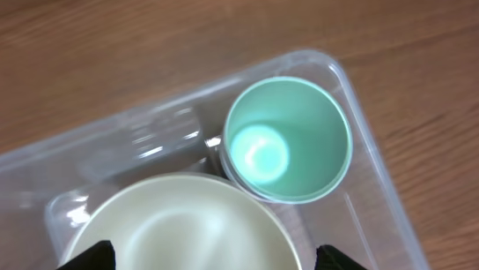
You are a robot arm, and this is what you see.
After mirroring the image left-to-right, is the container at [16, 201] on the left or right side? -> right
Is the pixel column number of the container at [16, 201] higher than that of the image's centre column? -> no
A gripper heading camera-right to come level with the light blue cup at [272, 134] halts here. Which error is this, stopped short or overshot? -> stopped short
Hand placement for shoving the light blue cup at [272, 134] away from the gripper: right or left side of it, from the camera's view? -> left
